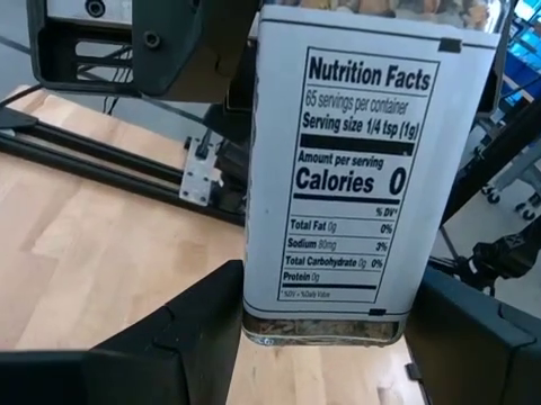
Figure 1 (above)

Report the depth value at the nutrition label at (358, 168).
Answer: 73 mm
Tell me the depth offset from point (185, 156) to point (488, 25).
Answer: -664 mm
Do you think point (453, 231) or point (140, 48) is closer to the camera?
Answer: point (140, 48)
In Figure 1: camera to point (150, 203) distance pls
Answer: 606 mm
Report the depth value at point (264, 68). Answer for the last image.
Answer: 66 mm
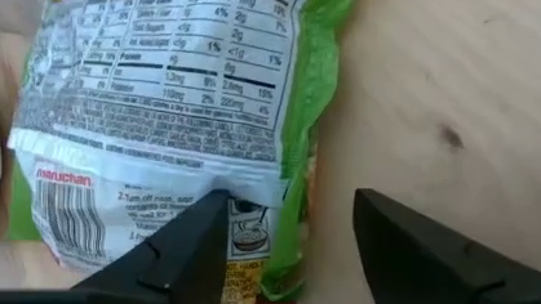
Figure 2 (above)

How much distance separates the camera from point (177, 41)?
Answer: 108 mm
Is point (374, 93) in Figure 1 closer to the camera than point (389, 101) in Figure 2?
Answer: yes
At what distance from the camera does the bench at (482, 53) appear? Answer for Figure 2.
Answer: 94 mm
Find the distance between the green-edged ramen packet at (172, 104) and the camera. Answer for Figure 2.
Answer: 107 mm
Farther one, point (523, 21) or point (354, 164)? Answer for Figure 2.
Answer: point (354, 164)
